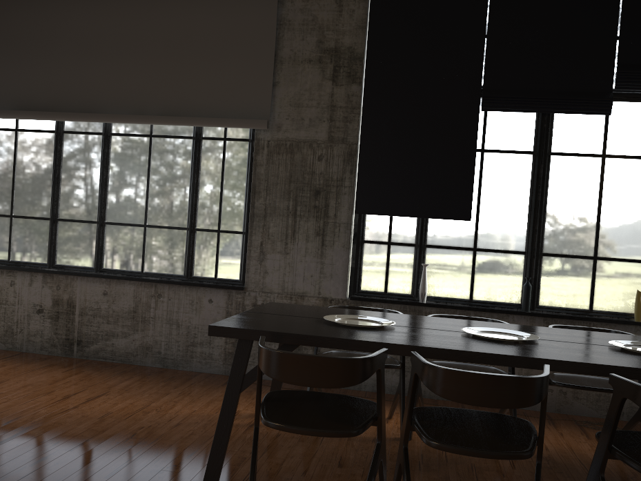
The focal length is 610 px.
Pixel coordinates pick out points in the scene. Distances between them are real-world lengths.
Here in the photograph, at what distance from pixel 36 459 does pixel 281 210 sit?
3.53 metres

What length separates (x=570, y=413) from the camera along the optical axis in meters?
6.18

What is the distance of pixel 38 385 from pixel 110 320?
4.35 ft

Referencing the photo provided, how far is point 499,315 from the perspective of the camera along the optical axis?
630cm

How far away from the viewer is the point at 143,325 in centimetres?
693

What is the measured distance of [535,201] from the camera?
6.32 meters

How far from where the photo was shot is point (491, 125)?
21.1ft

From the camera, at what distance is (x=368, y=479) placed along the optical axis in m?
3.44

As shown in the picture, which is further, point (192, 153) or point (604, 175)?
point (192, 153)

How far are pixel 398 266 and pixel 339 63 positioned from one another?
2.27m

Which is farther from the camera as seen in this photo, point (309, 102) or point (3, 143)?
point (3, 143)

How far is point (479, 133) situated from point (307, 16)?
2227 millimetres

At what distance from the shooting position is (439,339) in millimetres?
3976

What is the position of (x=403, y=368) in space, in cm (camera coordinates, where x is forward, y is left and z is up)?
(517, -70, -109)

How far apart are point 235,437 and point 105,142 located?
13.2ft

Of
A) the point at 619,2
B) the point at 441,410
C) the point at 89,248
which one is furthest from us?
the point at 89,248

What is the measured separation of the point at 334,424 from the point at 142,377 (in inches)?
142

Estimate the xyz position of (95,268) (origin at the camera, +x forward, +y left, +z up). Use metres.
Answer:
(7.11, 2.63, -0.32)

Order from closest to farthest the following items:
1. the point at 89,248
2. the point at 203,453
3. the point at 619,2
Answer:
1. the point at 203,453
2. the point at 619,2
3. the point at 89,248

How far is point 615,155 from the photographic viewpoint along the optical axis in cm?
622

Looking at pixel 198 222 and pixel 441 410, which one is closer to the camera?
pixel 441 410

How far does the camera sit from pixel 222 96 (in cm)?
676

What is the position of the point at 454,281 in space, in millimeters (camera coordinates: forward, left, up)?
(6478, -1415, -431)
